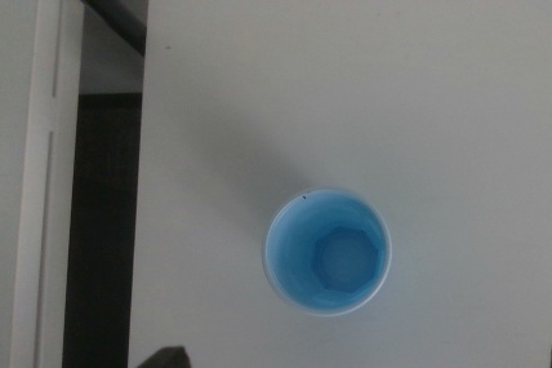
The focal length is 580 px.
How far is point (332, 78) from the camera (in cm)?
41.2
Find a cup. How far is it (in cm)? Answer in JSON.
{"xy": [328, 236], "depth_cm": 39.0}
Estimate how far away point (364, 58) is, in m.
0.41
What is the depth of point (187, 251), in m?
0.41
